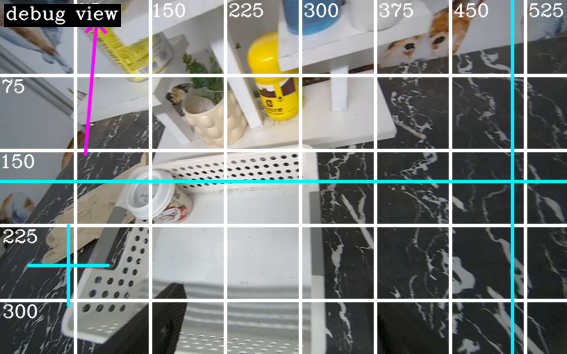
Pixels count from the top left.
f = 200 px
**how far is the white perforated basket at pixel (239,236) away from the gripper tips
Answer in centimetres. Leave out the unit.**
22.0

